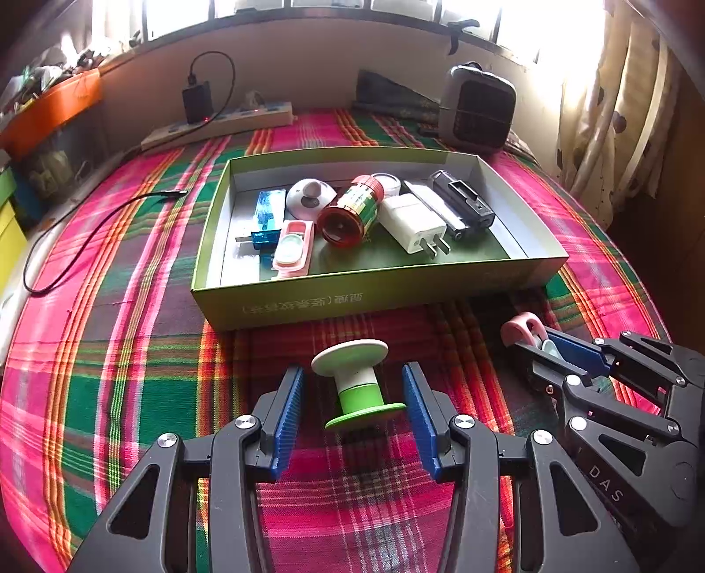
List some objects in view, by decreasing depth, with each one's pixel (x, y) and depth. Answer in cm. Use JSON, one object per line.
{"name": "white power strip", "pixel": [271, 115], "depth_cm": 32.8}
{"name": "gray portable speaker", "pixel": [477, 106], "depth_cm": 28.0}
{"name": "black power adapter", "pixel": [196, 98], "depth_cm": 28.0}
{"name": "white round device", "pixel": [391, 184], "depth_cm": 20.4}
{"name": "black plastic device", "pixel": [478, 215], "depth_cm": 19.1}
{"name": "white round device", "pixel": [306, 199], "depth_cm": 18.1}
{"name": "blue plastic device", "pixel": [268, 218], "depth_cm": 17.1}
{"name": "white power adapter", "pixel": [417, 228], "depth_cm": 16.8}
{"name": "red-lidded glass jar", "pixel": [346, 221], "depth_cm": 16.0}
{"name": "green cardboard box", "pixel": [549, 262], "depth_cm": 15.2}
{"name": "green and white spool", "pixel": [351, 364], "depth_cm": 11.1}

